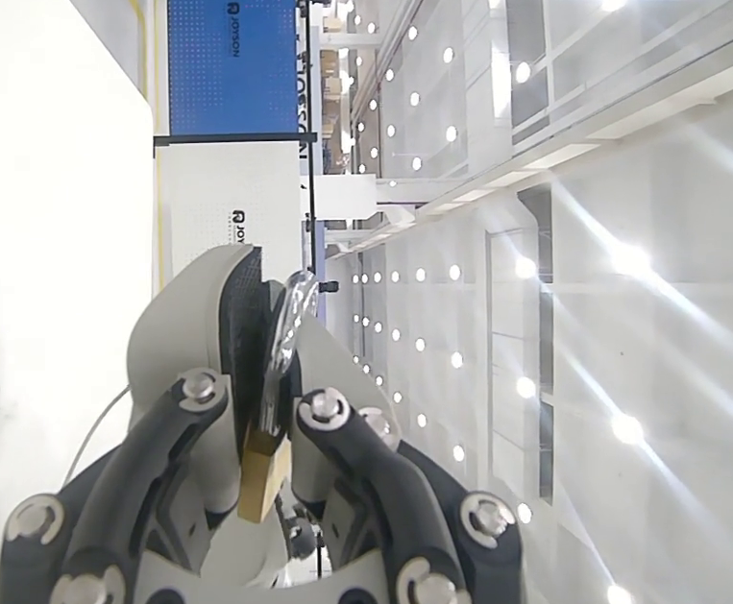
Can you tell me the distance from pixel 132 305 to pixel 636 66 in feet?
17.75

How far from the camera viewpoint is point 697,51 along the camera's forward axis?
4303 mm

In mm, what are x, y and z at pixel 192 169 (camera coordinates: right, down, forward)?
(-1213, -942, 3070)

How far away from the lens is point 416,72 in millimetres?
6516

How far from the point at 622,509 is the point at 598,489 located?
0.919 feet

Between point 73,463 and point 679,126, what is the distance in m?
5.65

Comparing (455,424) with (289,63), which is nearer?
(289,63)

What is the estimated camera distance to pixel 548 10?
5.19 meters

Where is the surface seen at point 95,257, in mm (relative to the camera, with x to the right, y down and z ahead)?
(-285, -47, 442)

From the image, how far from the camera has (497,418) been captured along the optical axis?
6.45 meters

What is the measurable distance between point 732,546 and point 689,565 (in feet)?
1.50

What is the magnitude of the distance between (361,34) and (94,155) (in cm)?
707.2

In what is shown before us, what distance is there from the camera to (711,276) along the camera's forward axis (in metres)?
4.56

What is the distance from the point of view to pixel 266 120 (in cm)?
315.4

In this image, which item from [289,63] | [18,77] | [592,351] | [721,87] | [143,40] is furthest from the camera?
[592,351]

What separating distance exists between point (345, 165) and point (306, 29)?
390.4 cm

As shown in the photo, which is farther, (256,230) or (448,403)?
(448,403)

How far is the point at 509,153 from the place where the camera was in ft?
18.47

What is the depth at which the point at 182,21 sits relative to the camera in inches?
115.98

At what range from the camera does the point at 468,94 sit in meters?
5.88

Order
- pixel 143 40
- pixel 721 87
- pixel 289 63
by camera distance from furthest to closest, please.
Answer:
pixel 721 87 → pixel 289 63 → pixel 143 40

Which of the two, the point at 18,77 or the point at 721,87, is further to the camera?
the point at 721,87

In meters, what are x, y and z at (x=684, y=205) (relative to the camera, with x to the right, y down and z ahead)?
(2.891, -0.882, 4.687)
